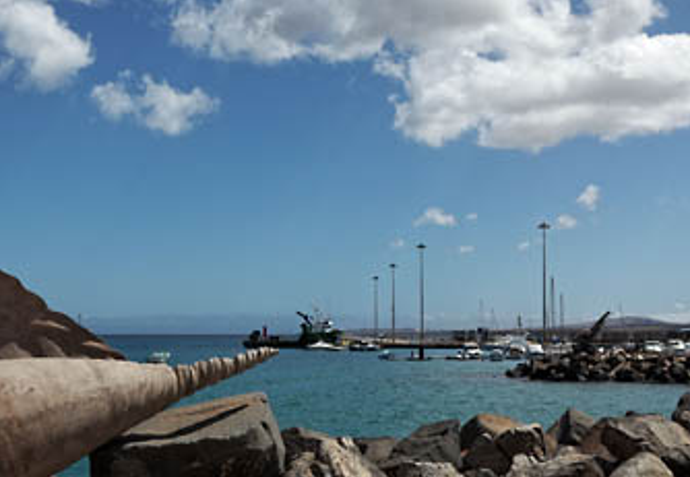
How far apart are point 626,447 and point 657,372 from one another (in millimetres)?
43709

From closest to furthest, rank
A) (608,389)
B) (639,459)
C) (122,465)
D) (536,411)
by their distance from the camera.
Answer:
(122,465), (639,459), (536,411), (608,389)

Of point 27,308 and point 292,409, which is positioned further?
point 292,409

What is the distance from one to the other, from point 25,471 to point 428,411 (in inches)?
1148

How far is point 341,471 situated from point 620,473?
3.19 metres

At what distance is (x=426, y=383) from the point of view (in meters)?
54.4

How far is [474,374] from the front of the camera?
63561 mm

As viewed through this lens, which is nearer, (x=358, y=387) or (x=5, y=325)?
(x=5, y=325)

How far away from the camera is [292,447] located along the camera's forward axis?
8.18 metres

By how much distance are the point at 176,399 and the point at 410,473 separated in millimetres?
2096

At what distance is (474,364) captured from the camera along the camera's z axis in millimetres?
80581

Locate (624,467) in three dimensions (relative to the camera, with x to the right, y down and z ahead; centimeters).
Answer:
(264, 219, 874)

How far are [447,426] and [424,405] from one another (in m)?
27.0

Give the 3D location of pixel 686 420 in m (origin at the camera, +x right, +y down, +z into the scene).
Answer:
(4.22, 2.28, 11.57)

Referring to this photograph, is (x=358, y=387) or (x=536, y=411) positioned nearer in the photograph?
(x=536, y=411)

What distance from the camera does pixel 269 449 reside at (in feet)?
22.3

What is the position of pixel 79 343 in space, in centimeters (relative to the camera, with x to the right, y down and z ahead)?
(-221, 87, 730)

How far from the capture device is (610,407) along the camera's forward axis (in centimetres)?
3578

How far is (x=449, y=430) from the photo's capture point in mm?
10804

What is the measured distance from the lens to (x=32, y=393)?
6.09 m

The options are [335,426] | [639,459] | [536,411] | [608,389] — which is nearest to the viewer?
[639,459]

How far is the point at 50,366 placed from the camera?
6400 mm

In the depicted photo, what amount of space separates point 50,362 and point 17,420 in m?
0.63
